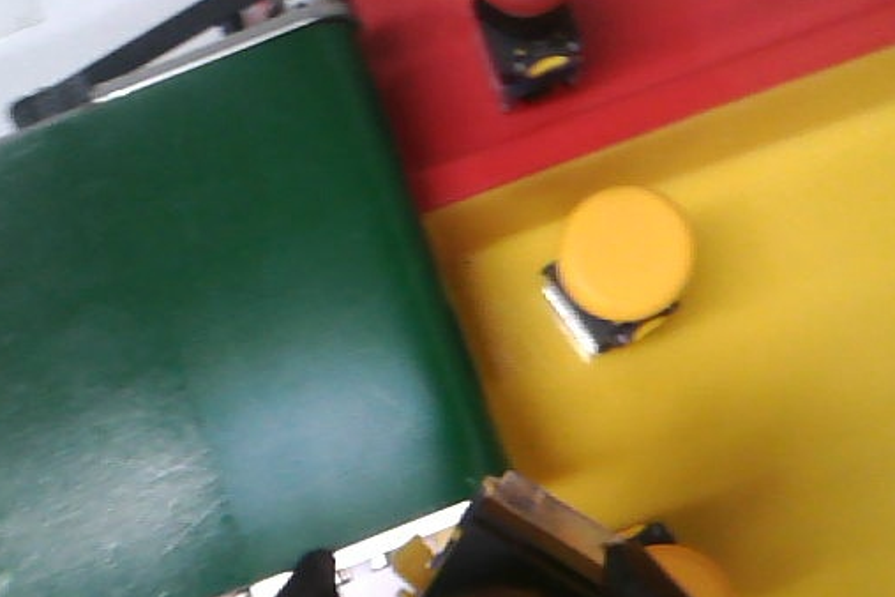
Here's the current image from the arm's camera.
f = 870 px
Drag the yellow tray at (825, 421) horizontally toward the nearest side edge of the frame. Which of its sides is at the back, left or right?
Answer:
Left
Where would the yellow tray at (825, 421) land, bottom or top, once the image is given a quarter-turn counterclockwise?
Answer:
Top
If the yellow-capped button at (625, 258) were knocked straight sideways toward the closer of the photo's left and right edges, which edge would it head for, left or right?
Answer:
Right
